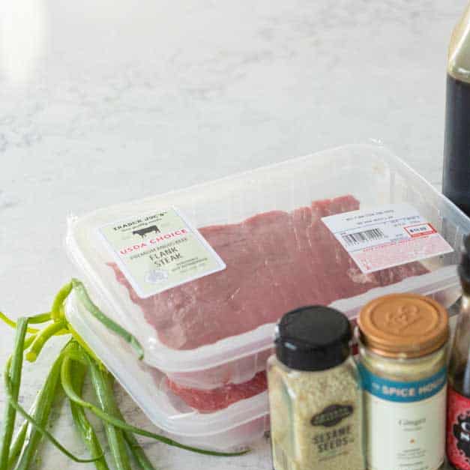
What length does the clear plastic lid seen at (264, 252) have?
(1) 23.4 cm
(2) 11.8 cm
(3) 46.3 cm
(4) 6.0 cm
1

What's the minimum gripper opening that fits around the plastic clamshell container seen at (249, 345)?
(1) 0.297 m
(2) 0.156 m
2

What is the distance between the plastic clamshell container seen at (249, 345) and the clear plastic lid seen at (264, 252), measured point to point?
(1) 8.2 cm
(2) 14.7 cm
1

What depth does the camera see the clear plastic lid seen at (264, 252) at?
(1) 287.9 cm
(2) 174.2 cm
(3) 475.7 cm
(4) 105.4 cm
4

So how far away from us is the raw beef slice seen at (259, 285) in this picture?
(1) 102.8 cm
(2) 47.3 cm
1

